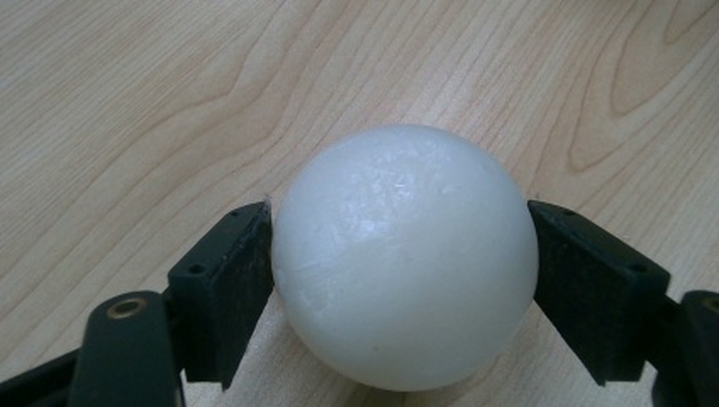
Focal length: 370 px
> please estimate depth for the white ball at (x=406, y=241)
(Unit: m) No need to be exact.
around 0.07 m
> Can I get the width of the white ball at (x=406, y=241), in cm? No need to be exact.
around 6 cm
